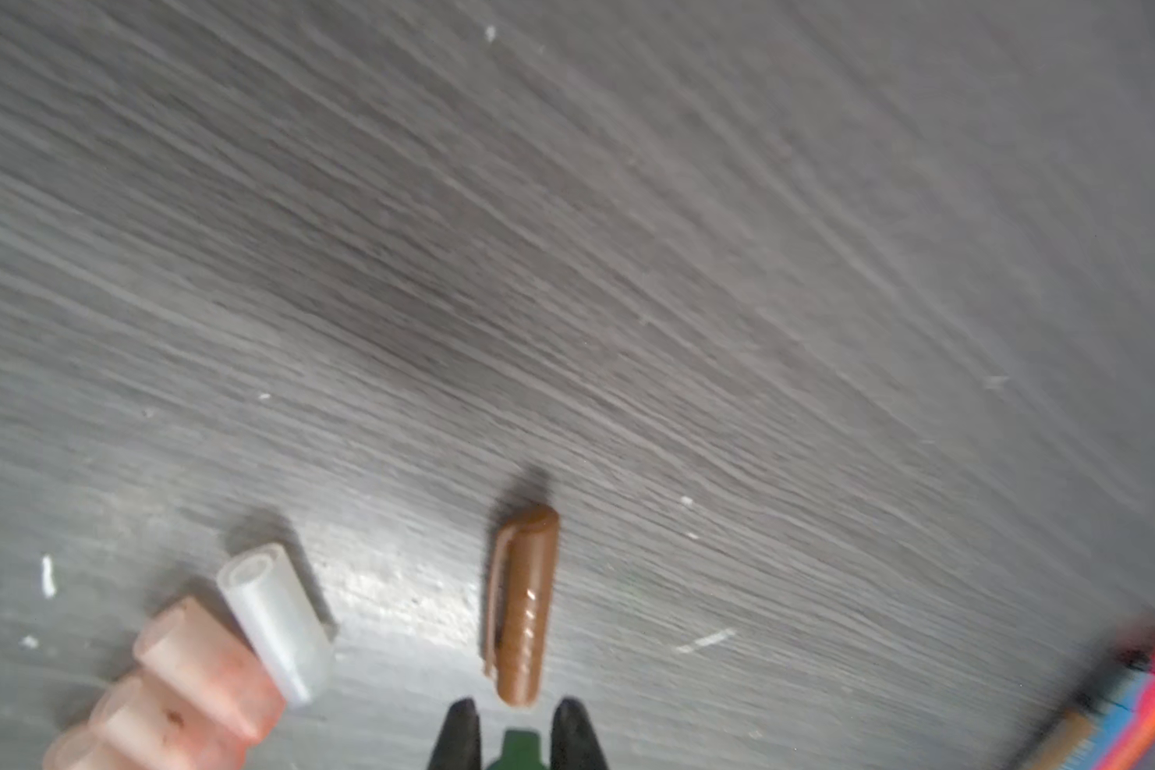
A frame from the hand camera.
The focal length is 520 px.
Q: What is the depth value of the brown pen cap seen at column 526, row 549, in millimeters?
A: about 134 mm
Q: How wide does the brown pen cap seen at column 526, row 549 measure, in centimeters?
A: about 1.8 cm
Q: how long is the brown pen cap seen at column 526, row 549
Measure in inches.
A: about 2.2 in
